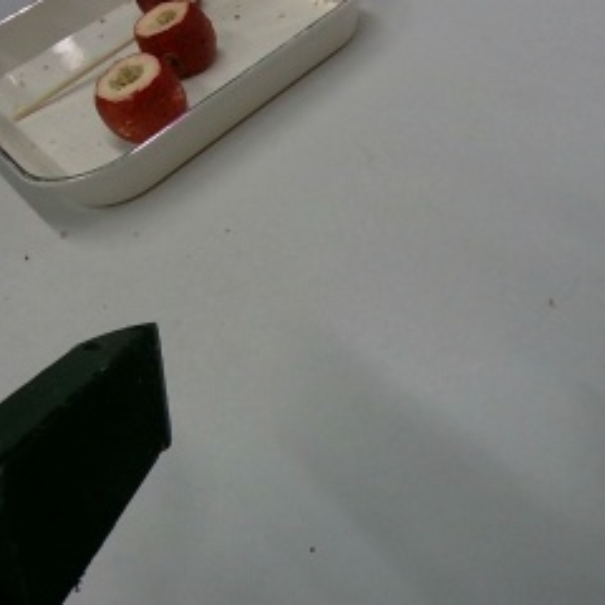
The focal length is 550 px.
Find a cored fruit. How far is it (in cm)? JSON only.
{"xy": [142, 104], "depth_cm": 18.4}
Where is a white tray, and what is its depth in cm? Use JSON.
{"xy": [56, 152], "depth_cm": 20.7}
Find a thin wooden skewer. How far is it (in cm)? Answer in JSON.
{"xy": [49, 94], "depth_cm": 23.3}
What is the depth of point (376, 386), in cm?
12.7
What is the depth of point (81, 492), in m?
0.067
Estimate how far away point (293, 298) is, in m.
0.147
